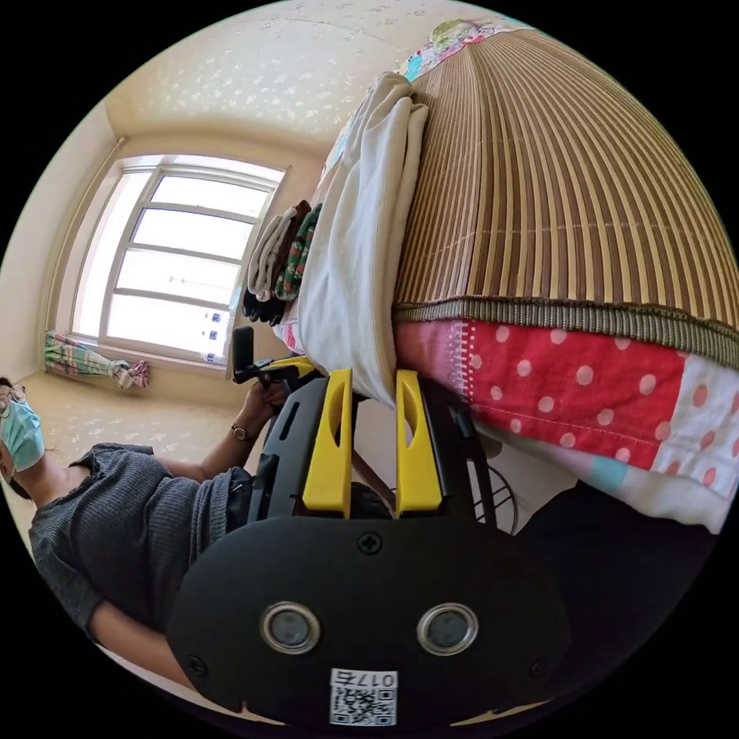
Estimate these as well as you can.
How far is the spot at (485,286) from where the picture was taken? ~8 centimetres
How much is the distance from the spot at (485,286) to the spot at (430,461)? ~8 centimetres
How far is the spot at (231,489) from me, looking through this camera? ~24 centimetres
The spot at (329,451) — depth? ~7 centimetres
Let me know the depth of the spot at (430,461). ~7 centimetres
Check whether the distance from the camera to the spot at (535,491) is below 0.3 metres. no
